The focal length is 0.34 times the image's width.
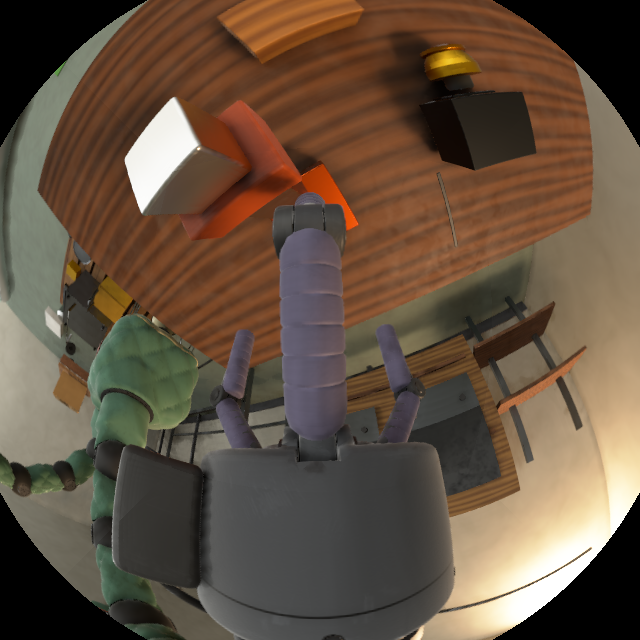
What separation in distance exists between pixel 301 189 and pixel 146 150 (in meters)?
0.130

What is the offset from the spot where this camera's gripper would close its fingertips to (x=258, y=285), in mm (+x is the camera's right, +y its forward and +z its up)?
(-110, 259, 52)

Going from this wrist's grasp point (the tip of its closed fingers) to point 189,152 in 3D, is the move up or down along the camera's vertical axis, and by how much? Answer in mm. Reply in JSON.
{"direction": "up", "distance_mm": 38}

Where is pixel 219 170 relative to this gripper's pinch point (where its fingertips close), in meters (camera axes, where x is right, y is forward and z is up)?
(-0.033, -0.071, 0.043)

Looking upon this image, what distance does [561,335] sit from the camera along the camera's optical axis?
3.514ft

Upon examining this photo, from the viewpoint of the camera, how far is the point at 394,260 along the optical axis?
36.5 centimetres

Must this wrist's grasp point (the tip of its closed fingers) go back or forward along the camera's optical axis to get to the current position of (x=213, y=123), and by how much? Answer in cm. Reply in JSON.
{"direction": "back", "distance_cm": 7.8}

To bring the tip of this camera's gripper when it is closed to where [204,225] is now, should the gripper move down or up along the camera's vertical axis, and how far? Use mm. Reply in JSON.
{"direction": "up", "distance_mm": 33}

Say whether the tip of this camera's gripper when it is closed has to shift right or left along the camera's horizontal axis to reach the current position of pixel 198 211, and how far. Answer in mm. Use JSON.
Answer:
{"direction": "left", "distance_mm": 52}

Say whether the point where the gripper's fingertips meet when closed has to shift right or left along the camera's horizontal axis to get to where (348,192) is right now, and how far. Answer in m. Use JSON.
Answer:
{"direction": "right", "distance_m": 0.045}

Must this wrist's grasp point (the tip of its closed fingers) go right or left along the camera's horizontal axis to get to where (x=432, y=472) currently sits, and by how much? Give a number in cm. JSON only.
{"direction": "right", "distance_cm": 3.2}

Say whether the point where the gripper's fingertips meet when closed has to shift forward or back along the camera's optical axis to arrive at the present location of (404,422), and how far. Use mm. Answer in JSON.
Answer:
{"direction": "back", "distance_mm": 38}

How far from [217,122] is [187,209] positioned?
0.041 m

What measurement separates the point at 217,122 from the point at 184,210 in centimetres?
4.2

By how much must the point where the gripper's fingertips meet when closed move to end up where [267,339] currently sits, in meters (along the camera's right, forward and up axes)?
(-0.119, 0.370, -0.058)

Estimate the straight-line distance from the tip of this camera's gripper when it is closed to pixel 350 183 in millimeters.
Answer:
233

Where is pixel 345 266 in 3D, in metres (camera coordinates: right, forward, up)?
(0.044, 0.372, 0.093)

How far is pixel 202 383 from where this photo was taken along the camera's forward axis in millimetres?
2390

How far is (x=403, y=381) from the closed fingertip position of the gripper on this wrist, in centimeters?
7.2

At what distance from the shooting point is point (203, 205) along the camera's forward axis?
3.12 inches
